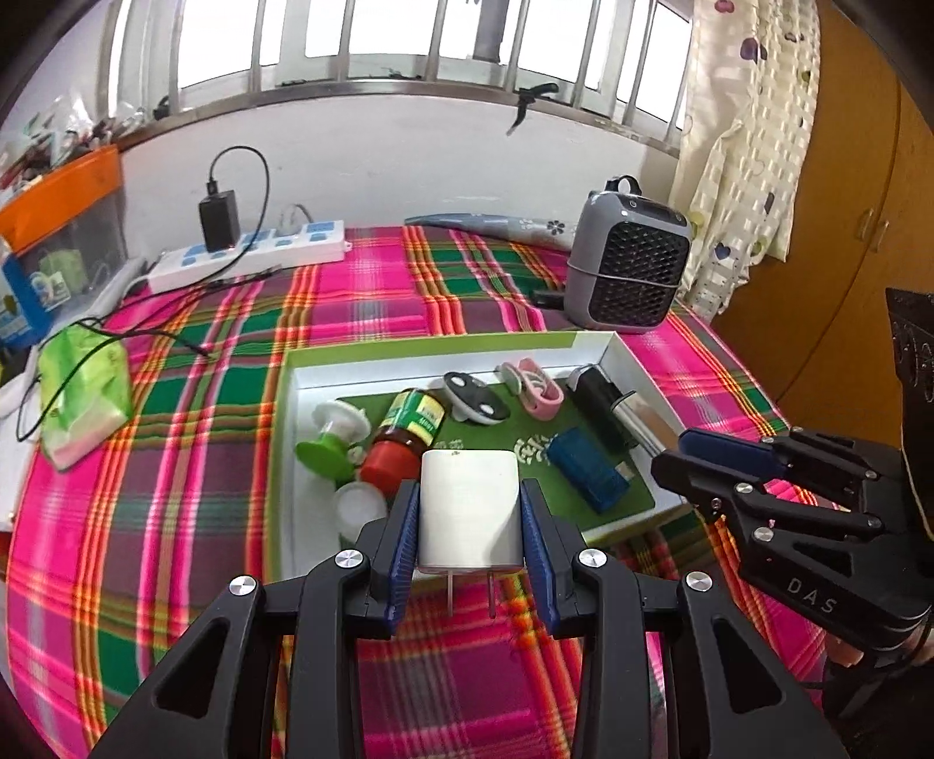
1. How wide should I open the fingers to get around the pink clip located at 540,396? (in inches)
around 1.0 inches
2. Which is the far one, the pink clip located at 540,396 or the red cap located at 390,462?
the pink clip
3. How long would a straight line from the red cap located at 390,462 to the pink clip located at 540,396 be? (in inches)
around 4.2 inches
4. What would a ruler say the pink clip located at 540,396 is, lengthwise? (in inches)
around 1.9 inches
